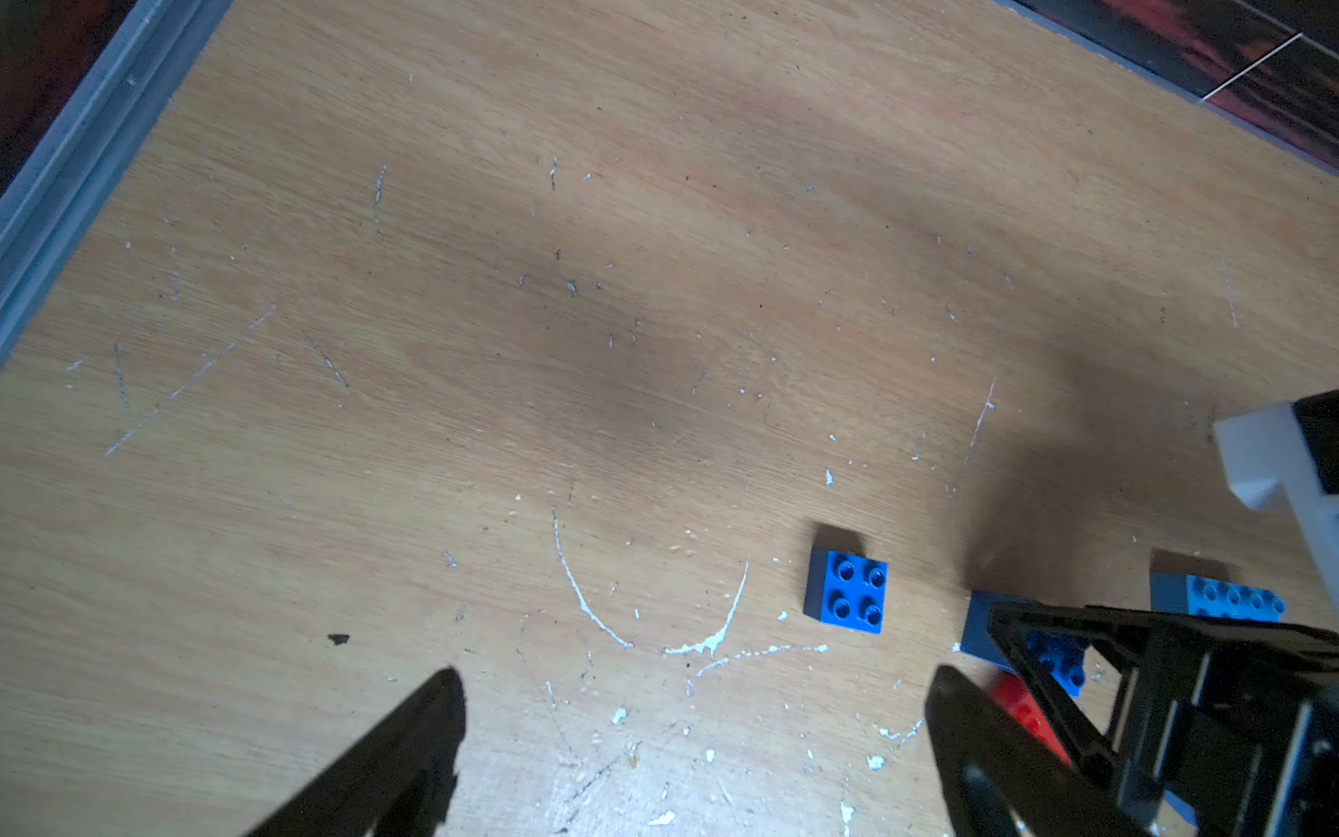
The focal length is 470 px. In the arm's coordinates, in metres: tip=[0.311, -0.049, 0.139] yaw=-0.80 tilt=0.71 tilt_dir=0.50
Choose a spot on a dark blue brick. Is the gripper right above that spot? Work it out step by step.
Dark blue brick: at (848, 579)
Where the gripper would land: (621, 597)
Error right in the image ≈ 0.106 m
Error up in the image ≈ 0.007 m
Image right, in the arm's axes = (cos(yaw), sin(yaw)) = (cos(-0.80), sin(-0.80)) = (0.697, -0.717)
Image up, in the arm's axes = (-sin(yaw), cos(yaw)) = (0.717, 0.697)
Move = error right * image right + error up * image up = 0.106 * (0.697, -0.717) + 0.007 * (0.717, 0.697) = (0.079, -0.071) m
Goal = tip + move = (0.311, -0.049) + (0.079, -0.071) = (0.390, -0.120) m
Distance to move = sqrt(0.079^2 + (-0.071)^2) = 0.106 m
Lined up (within 0.02 m)? 0.106 >= 0.02, so no
